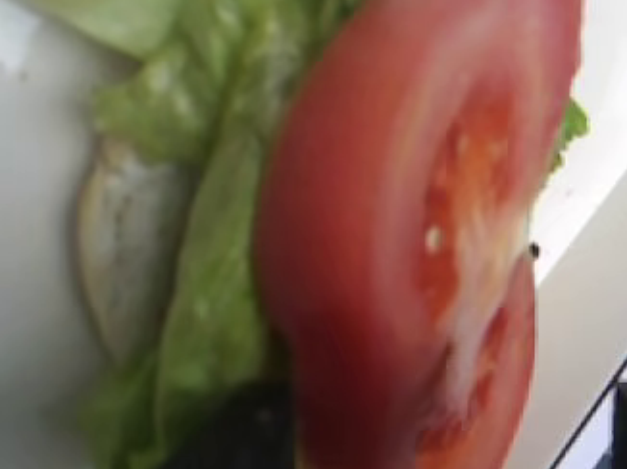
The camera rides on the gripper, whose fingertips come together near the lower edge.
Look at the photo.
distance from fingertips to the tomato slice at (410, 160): 0.039 meters
